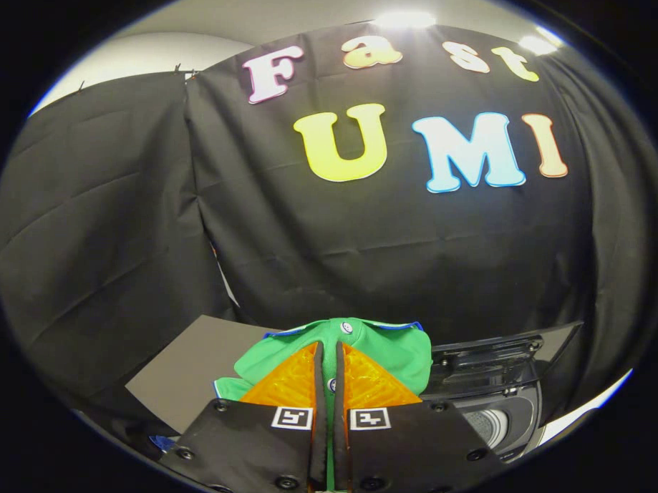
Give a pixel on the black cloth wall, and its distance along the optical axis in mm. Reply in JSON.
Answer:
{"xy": [374, 250], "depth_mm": 841}

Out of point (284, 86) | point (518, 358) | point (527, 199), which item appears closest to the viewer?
point (518, 358)

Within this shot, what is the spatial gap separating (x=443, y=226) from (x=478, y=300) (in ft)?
1.25

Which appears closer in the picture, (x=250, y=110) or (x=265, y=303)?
(x=250, y=110)

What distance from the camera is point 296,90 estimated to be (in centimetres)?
70.6

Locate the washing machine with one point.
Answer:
(502, 413)

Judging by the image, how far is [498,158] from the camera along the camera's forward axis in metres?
0.58

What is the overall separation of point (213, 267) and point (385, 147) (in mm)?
873

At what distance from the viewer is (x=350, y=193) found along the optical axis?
809mm

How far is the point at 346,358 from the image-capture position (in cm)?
11.3

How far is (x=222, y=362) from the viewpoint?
1.130 feet

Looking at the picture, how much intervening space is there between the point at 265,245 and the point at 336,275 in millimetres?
317

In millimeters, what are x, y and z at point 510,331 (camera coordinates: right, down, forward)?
(844, 452, 779)

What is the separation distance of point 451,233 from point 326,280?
520 mm

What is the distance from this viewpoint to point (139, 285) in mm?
648

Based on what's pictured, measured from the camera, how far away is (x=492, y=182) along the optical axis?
2.054ft

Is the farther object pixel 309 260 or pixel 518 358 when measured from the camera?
pixel 309 260

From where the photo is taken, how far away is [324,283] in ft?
3.09

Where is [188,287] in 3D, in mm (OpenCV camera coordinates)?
(-576, 186, 823)
